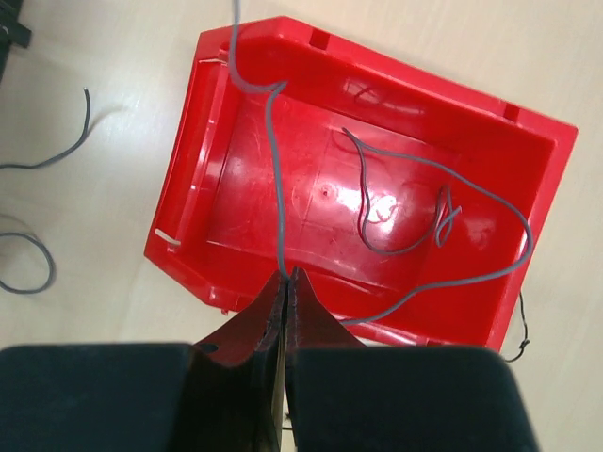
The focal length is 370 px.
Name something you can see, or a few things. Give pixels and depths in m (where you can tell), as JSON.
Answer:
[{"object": "red bin", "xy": [236, 241], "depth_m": 0.225}, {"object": "thin grey cable", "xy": [276, 179]}]

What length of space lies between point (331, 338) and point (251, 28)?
0.135 m

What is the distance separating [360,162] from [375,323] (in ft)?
0.334

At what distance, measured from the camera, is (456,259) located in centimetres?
21.4

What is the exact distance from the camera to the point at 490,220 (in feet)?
0.644

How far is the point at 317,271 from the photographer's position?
23.6 centimetres

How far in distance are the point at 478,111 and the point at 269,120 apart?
11.2cm

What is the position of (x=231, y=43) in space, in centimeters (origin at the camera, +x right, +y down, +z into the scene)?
(-3.2, -8.1, 16.3)

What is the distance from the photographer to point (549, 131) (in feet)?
0.540

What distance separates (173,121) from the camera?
21.4cm

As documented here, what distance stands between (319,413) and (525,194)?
0.182 meters

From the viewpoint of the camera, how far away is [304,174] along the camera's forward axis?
0.746ft

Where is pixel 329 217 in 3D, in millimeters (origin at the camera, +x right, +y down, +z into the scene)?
(16, -7, 234)

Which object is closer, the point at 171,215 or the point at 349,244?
the point at 171,215

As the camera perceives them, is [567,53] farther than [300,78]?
Yes

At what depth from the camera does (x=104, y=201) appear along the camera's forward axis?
215mm

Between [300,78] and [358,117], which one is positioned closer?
[300,78]

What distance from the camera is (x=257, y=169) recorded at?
222mm
